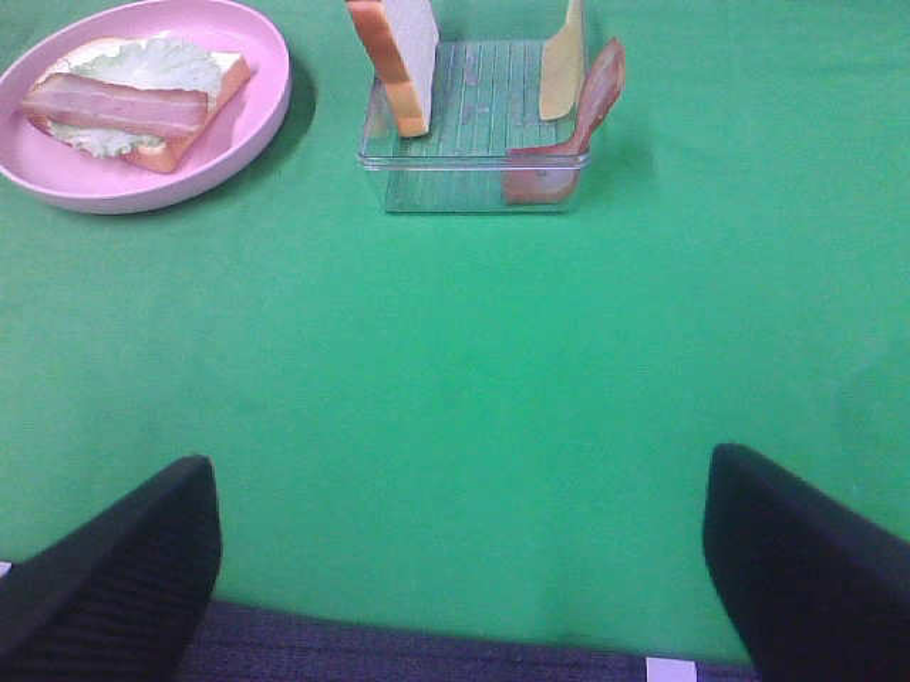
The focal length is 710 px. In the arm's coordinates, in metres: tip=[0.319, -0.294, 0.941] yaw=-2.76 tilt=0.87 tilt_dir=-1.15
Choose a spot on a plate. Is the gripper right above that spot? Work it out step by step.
Plate: at (74, 181)
Going straight down, the gripper lands at: (463, 626)
Gap right in the picture ≈ -0.249 m
Gap up in the picture ≈ 0.270 m
Picture right, in the arm's axes = (cos(yaw), sin(yaw)) = (cos(-2.76), sin(-2.76)) = (-0.928, -0.372)
Picture up, in the arm's axes = (-sin(yaw), cos(yaw)) = (0.372, -0.928)
Move = gap right × picture right + gap up × picture up = -0.249 × (-0.928, -0.372) + 0.270 × (0.372, -0.928) = (0.332, -0.158) m
Goal = tip + move = (0.319, -0.294) + (0.332, -0.158) = (0.651, -0.452) m
Distance to move = √(0.332² + (-0.158)²) = 0.368 m
Lined up (within 0.02 m)? 0.368 ≥ 0.02, so no
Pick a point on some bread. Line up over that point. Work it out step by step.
Bread: at (395, 29)
Going straight down, the gripper lands at: (463, 626)
Gap right in the picture ≈ -0.036 m
Gap up in the picture ≈ 0.317 m
Picture right, in the arm's axes = (cos(yaw), sin(yaw)) = (cos(-2.76), sin(-2.76)) = (-0.928, -0.372)
Picture up, in the arm's axes = (-sin(yaw), cos(yaw)) = (0.372, -0.928)
Move = gap right × picture right + gap up × picture up = -0.036 × (-0.928, -0.372) + 0.317 × (0.372, -0.928) = (0.151, -0.281) m
Goal = tip + move = (0.319, -0.294) + (0.151, -0.281) = (0.470, -0.575) m
Distance to move = √(0.151² + (-0.281)²) = 0.319 m
Lined up to begin with (within 0.02 m)? 0.319 ≥ 0.02, so no
